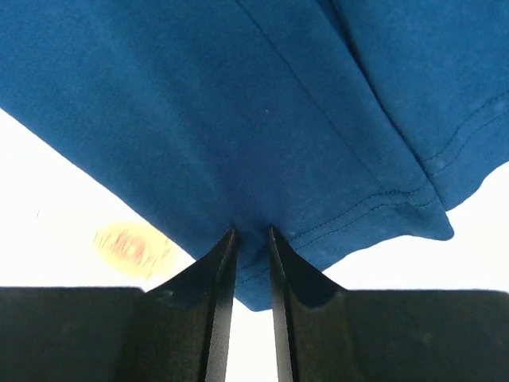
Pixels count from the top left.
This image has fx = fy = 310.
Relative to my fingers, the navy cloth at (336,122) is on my right.
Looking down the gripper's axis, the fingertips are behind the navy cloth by 0.7in.
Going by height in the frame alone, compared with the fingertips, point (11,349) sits lower.
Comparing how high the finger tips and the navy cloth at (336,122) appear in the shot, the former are lower.
